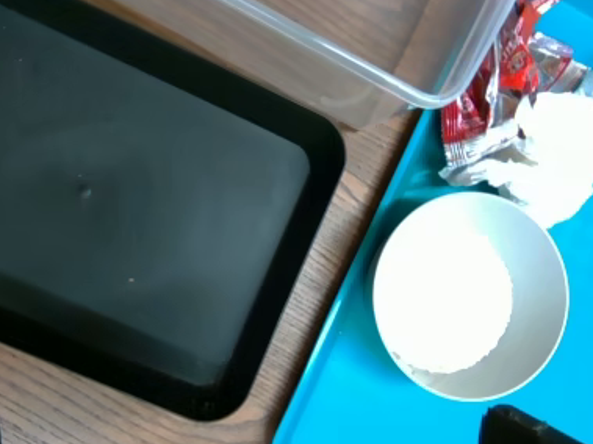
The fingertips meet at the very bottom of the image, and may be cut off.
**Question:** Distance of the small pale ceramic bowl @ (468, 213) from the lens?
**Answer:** 31.7 cm

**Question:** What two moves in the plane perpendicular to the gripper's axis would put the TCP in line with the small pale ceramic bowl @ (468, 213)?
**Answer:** right 14.3 cm / down 5.0 cm

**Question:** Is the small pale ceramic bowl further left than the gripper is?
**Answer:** no

